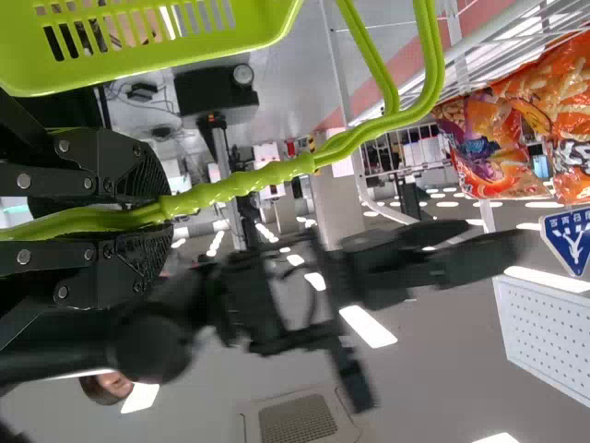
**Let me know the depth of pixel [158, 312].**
29.8cm, roughly.

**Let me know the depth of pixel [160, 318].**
29.5cm, roughly.

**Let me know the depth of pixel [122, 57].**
29.1cm, roughly.

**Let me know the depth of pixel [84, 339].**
31.3cm, roughly.

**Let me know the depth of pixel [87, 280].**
13.9cm, roughly.

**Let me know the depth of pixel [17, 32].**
26.4cm, roughly.

